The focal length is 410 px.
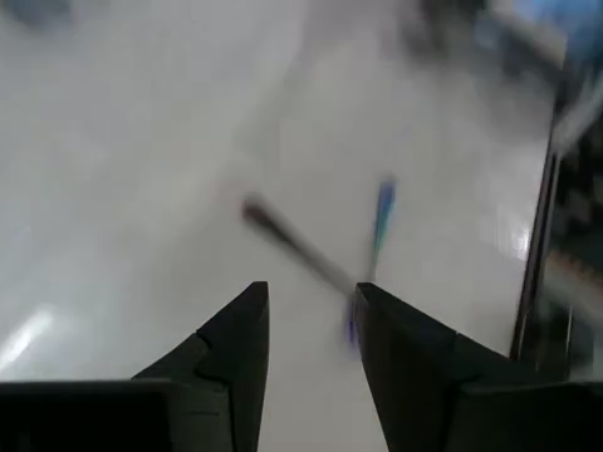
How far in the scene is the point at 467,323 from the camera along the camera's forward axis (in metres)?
0.394

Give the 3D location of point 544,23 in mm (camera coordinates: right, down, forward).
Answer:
(350, -293, 609)

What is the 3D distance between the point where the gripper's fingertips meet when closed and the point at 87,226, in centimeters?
22.4

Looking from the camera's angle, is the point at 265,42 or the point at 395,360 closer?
the point at 395,360

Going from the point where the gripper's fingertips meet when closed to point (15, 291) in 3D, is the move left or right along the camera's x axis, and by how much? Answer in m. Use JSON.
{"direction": "left", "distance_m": 0.178}

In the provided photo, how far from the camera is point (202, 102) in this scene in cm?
36.4

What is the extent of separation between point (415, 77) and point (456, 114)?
0.071m

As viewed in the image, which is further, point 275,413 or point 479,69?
point 479,69

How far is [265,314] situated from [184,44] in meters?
0.367

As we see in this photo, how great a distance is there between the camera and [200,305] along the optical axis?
285mm

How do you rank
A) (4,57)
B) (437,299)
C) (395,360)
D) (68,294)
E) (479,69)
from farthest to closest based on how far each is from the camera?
(479,69) → (437,299) → (4,57) → (68,294) → (395,360)

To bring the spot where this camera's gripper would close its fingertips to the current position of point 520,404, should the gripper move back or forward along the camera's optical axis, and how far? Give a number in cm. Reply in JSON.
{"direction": "back", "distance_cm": 6.4}

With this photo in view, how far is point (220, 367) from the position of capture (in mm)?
62

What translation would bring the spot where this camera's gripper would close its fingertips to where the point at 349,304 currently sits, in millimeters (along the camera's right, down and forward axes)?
(37, 45, 232)

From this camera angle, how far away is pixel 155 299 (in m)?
0.272

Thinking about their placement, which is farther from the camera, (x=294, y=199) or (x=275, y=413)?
(x=294, y=199)

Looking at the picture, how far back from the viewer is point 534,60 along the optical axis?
2.086 feet

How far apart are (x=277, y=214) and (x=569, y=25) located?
1.802ft

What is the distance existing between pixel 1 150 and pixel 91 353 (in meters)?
0.156

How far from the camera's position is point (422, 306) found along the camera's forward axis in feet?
1.237

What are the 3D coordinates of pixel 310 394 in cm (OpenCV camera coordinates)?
(0.6, 12.2, 29.3)

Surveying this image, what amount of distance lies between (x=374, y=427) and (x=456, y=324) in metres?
0.135

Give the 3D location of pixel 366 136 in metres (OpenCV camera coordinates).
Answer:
(0.068, -0.096, 0.439)

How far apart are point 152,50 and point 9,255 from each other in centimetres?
22.1

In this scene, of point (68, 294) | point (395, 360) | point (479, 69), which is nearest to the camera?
point (395, 360)

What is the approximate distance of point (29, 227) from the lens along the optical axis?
255 mm

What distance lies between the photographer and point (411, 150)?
0.463m
